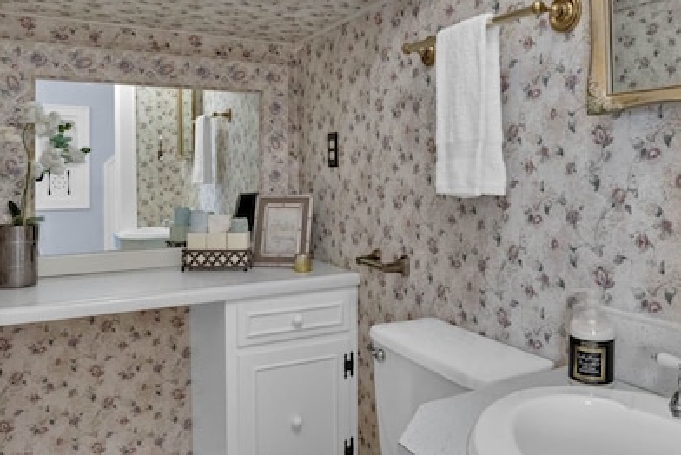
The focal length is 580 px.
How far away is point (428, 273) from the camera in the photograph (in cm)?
184

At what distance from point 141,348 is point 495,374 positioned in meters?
1.65

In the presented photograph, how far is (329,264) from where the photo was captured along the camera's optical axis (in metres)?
2.43

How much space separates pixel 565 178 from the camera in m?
1.32

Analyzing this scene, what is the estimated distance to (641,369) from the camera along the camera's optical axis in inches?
45.7

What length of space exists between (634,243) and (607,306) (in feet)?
0.51

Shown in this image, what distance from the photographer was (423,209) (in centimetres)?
184

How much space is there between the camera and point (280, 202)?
2.49 meters

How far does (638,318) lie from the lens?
1165mm

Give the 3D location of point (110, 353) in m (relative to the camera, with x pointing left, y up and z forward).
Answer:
(0.91, -0.49, 2.43)

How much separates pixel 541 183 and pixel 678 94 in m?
0.41

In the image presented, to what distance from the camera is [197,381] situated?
96.1 inches

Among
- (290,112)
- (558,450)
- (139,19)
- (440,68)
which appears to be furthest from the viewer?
(290,112)

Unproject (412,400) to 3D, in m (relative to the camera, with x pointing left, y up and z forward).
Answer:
(-0.19, -0.44, 1.53)

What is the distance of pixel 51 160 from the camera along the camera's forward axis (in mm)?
2152

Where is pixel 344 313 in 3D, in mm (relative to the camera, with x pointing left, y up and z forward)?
(-21, -314, 2191)

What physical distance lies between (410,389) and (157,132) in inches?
59.1

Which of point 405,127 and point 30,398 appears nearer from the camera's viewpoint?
point 405,127

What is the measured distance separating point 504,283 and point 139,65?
1.70 m

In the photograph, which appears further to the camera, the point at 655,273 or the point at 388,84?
the point at 388,84

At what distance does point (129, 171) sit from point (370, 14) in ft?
3.65

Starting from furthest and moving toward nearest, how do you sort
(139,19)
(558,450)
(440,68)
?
(139,19) → (440,68) → (558,450)

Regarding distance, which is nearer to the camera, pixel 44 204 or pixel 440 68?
pixel 440 68
